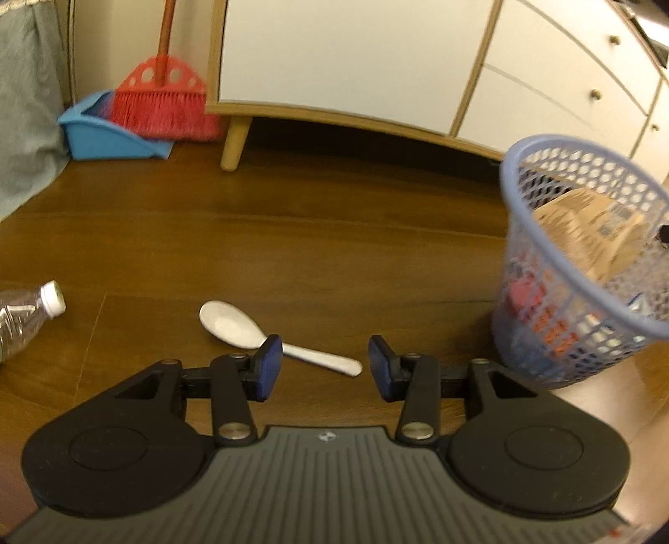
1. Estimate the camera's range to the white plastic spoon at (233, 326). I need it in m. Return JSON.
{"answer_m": 0.269}
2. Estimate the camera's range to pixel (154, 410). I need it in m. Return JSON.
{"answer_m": 0.062}
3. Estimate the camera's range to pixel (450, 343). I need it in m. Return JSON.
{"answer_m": 0.322}
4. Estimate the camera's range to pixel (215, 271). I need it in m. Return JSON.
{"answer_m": 0.339}
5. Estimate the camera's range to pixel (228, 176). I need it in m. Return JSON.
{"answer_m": 0.484}
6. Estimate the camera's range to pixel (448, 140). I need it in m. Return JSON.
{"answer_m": 0.464}
